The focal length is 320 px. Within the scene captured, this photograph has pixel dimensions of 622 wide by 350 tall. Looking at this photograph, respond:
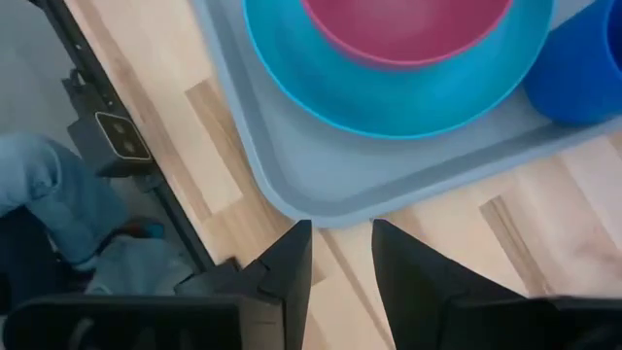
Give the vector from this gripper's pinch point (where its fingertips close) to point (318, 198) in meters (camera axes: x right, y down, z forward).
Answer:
(-0.005, 0.000, 0.172)

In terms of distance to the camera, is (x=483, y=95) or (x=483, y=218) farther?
(x=483, y=218)

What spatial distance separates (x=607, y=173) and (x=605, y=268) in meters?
0.085

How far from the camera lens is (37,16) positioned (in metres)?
1.094

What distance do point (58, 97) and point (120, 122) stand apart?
1129 millimetres

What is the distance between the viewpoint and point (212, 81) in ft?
0.952

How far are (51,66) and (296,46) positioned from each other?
4.092 ft

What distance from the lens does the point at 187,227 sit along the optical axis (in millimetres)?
290

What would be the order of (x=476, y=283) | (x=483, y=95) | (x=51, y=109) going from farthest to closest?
(x=51, y=109) > (x=483, y=95) > (x=476, y=283)

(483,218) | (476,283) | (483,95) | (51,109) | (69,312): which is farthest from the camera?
(51,109)

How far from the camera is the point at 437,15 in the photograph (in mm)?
259

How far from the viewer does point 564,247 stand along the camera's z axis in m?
0.279

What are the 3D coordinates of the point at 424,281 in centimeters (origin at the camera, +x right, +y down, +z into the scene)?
(2.4, 2.2, 6.7)

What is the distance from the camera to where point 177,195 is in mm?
291

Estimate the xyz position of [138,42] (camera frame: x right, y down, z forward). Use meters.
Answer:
(-0.162, -0.127, 0.292)

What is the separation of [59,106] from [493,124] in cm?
134.0

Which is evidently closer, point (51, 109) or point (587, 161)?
point (587, 161)

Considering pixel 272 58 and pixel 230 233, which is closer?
pixel 272 58

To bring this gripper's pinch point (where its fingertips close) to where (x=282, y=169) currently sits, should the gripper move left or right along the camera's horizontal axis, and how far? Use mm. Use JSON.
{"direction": "left", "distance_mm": 37}

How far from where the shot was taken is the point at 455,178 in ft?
0.862

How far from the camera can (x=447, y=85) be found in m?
0.273

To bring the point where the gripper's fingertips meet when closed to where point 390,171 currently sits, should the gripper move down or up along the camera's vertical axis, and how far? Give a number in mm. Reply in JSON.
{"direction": "up", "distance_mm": 24}

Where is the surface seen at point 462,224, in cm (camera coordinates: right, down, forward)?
(13.5, 4.1, 28.2)

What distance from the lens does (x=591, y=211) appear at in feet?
0.914

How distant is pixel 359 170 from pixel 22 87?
137.9 cm

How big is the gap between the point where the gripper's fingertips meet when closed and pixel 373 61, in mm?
141
